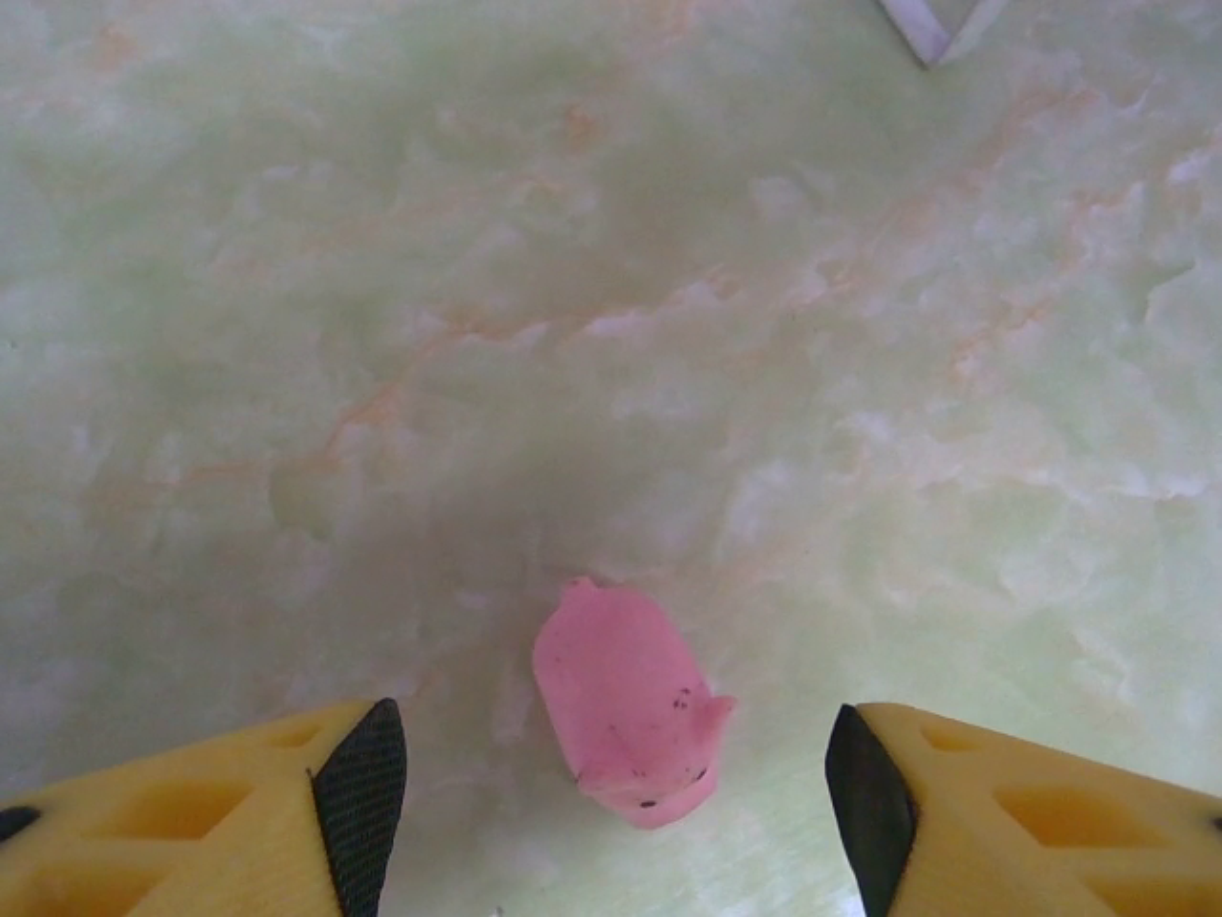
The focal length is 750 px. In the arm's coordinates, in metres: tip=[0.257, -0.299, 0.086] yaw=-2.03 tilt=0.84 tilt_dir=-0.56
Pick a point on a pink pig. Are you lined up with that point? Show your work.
Pink pig: at (629, 705)
Going straight down, the gripper lands at: (591, 696)
Gap right in the picture ≈ 0.008 m
Gap up in the picture ≈ -0.002 m
Picture right, in the arm's axes = (cos(yaw), sin(yaw)) = (cos(-2.03), sin(-2.03)) = (-0.443, -0.896)
Picture up, in the arm's axes = (-sin(yaw), cos(yaw)) = (0.896, -0.443)
Move = gap right × picture right + gap up × picture up = 0.008 × (-0.443, -0.896) + (-0.002) × (0.896, -0.443) = (-0.005, -0.006) m
Target = tip + move = (0.257, -0.299) + (-0.005, -0.006) = (0.252, -0.305) m
Distance to move = √((-0.005)² + (-0.006)²) = 0.008 m
Lined up (within 0.02 m)? 0.008 < 0.02, so yes
